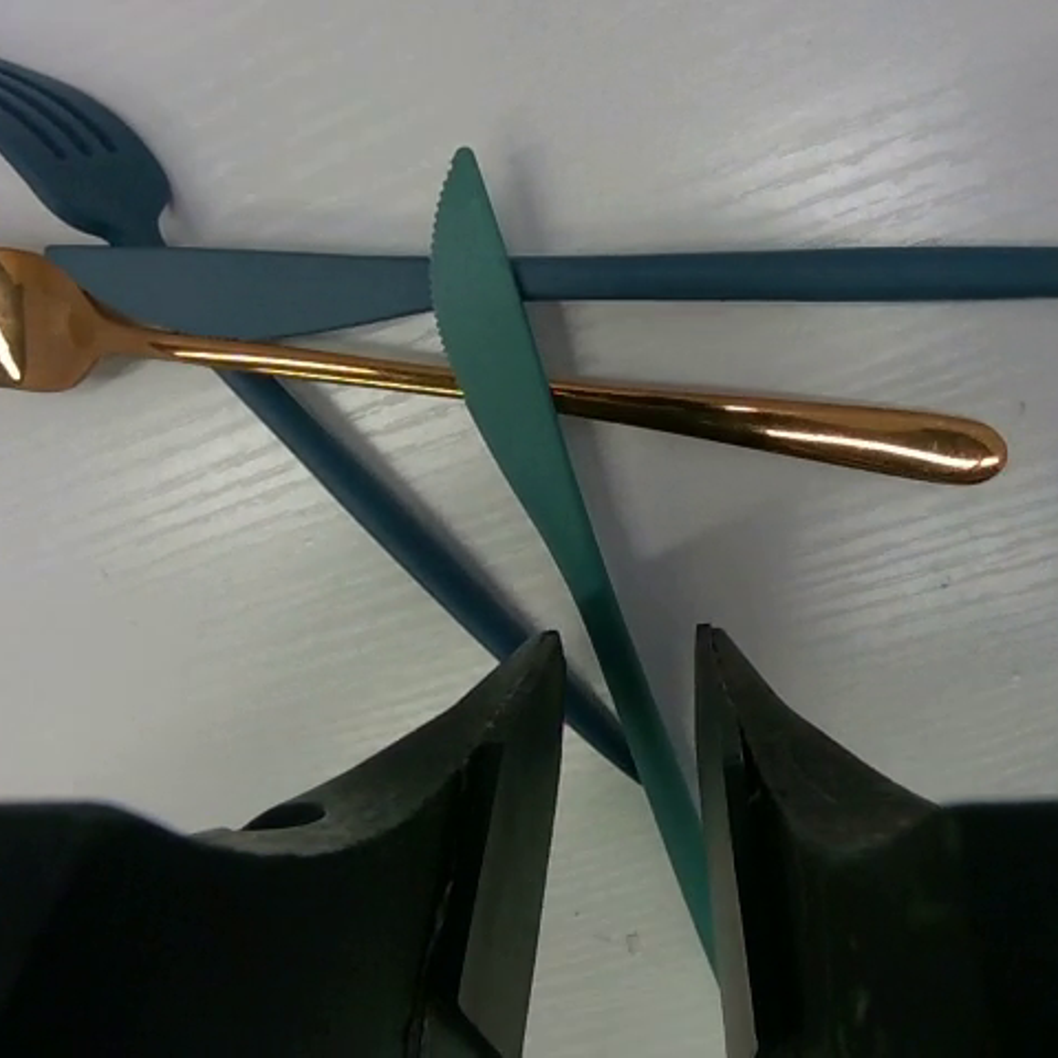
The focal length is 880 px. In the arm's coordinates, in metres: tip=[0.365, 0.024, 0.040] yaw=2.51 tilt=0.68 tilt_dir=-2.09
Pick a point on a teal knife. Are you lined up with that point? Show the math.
Teal knife: at (527, 422)
Spot straight below the gripper: (635, 629)
Error right in the picture ≈ -0.016 m
Error up in the picture ≈ 0.038 m
Picture right, in the arm's axes = (cos(yaw), sin(yaw)) = (cos(2.51), sin(2.51)) = (-0.807, 0.590)
Picture up, in the arm's axes = (-sin(yaw), cos(yaw)) = (-0.590, -0.807)
Move = error right × picture right + error up × picture up = -0.016 × (-0.807, 0.590) + 0.038 × (-0.590, -0.807) = (-0.010, -0.040) m
Goal = tip + move = (0.365, 0.024) + (-0.010, -0.040) = (0.355, -0.016) m
Distance to move = √((-0.010)² + (-0.040)²) = 0.041 m
Lined up (within 0.02 m)? 0.041 ≥ 0.02, so no
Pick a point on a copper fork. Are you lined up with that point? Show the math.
Copper fork: at (613, 402)
Spot straight below the gripper: (635, 629)
Error right in the picture ≈ -0.002 m
Error up in the picture ≈ 0.040 m
Picture right, in the arm's axes = (cos(yaw), sin(yaw)) = (cos(2.51), sin(2.51)) = (-0.807, 0.590)
Picture up, in the arm's axes = (-sin(yaw), cos(yaw)) = (-0.590, -0.807)
Move = error right × picture right + error up × picture up = -0.002 × (-0.807, 0.590) + 0.040 × (-0.590, -0.807) = (-0.022, -0.033) m
Goal = tip + move = (0.365, 0.024) + (-0.022, -0.033) = (0.343, -0.009) m
Distance to move = √((-0.022)² + (-0.033)²) = 0.040 m
Lined up (within 0.02 m)? 0.040 ≥ 0.02, so no
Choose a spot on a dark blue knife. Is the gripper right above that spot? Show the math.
Dark blue knife: at (832, 274)
Spot straight below the gripper: (635, 629)
Error right in the picture ≈ 0.033 m
Error up in the picture ≈ 0.061 m
Picture right, in the arm's axes = (cos(yaw), sin(yaw)) = (cos(2.51), sin(2.51)) = (-0.807, 0.590)
Picture up, in the arm's axes = (-sin(yaw), cos(yaw)) = (-0.590, -0.807)
Move = error right × picture right + error up × picture up = 0.033 × (-0.807, 0.590) + 0.061 × (-0.590, -0.807) = (-0.063, -0.030) m
Goal = tip + move = (0.365, 0.024) + (-0.063, -0.030) = (0.302, -0.006) m
Distance to move = √((-0.063)² + (-0.030)²) = 0.070 m
Lined up (within 0.02 m)? 0.070 ≥ 0.02, so no
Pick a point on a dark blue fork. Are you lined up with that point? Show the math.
Dark blue fork: at (49, 133)
Spot straight below the gripper: (635, 629)
Error right in the picture ≈ -0.089 m
Error up in the picture ≈ 0.084 m
Picture right, in the arm's axes = (cos(yaw), sin(yaw)) = (cos(2.51), sin(2.51)) = (-0.807, 0.590)
Picture up, in the arm's axes = (-sin(yaw), cos(yaw)) = (-0.590, -0.807)
Move = error right × picture right + error up × picture up = -0.089 × (-0.807, 0.590) + 0.084 × (-0.590, -0.807) = (0.022, -0.120) m
Goal = tip + move = (0.365, 0.024) + (0.022, -0.120) = (0.387, -0.096) m
Distance to move = √(0.022² + (-0.120)²) = 0.122 m
Lined up (within 0.02 m)? 0.122 ≥ 0.02, so no
